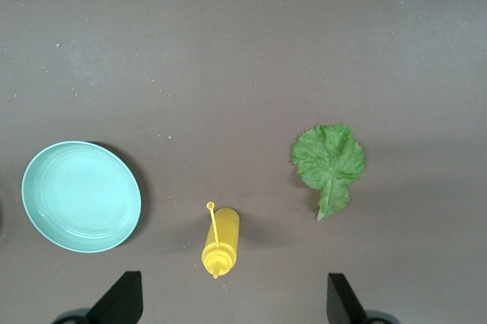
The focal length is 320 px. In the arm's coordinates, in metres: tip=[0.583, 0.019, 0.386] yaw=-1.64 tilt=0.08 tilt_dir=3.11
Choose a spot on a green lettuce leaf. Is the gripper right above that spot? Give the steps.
Green lettuce leaf: pixel (327, 162)
Going straight down, the gripper lands at: (249, 155)
Offset right in the picture ≈ 0.132 m
Offset up in the picture ≈ -0.012 m
Picture right, in the arm's axes = (cos(yaw), sin(yaw)) = (cos(-1.64), sin(-1.64)) = (-0.069, -0.998)
Picture up, in the arm's axes = (-sin(yaw), cos(yaw)) = (0.998, -0.069)
Move = offset right × picture right + offset up × picture up = 0.132 × (-0.069, -0.998) + (-0.012) × (0.998, -0.069) = (-0.021, -0.131) m
Goal = tip + move = (0.583, 0.019) + (-0.021, -0.131) = (0.562, -0.112) m
Length of the move = √((-0.021)² + (-0.131)²) = 0.133 m
Lined up (within 0.02 m)? 0.133 ≥ 0.02, so no
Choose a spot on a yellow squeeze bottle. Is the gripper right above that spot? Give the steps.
Yellow squeeze bottle: pixel (221, 243)
Going straight down, the gripper lands at: (249, 155)
Offset right in the picture ≈ -0.038 m
Offset up in the picture ≈ -0.099 m
Picture right, in the arm's axes = (cos(yaw), sin(yaw)) = (cos(-1.64), sin(-1.64)) = (-0.069, -0.998)
Picture up, in the arm's axes = (-sin(yaw), cos(yaw)) = (0.998, -0.069)
Move = offset right × picture right + offset up × picture up = -0.038 × (-0.069, -0.998) + (-0.099) × (0.998, -0.069) = (-0.096, 0.045) m
Goal = tip + move = (0.583, 0.019) + (-0.096, 0.045) = (0.487, 0.064) m
Length of the move = √((-0.096)² + 0.045²) = 0.106 m
Lined up (within 0.02 m)? 0.106 ≥ 0.02, so no
